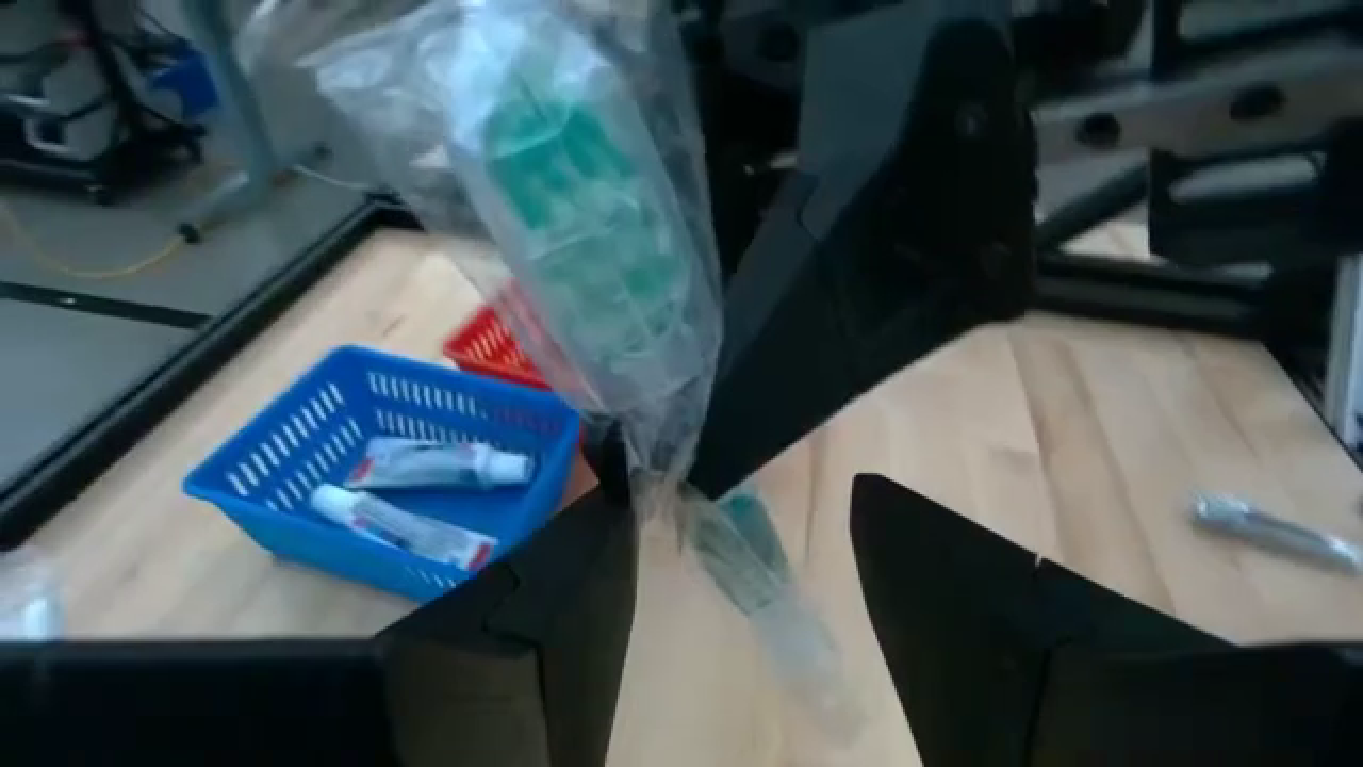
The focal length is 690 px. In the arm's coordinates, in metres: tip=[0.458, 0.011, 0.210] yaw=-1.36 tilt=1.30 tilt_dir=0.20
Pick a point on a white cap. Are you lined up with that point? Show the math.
White cap: at (507, 467)
Going straight down, the gripper lands at: (751, 510)
Error right in the image ≈ -0.098 m
Error up in the image ≈ 0.195 m
Image right, in the arm's axes = (cos(yaw), sin(yaw)) = (cos(-1.36), sin(-1.36)) = (0.209, -0.978)
Image up, in the arm's axes = (-sin(yaw), cos(yaw)) = (0.978, 0.209)
Move = error right · image right + error up · image up = -0.098 · (0.209, -0.978) + 0.195 · (0.978, 0.209) = (0.170, 0.137) m
Goal = tip + move = (0.458, 0.011) + (0.170, 0.137) = (0.628, 0.148) m
Distance to move = √(0.170² + 0.137²) = 0.218 m
Lined up (within 0.02 m)? 0.218 ≥ 0.02, so no
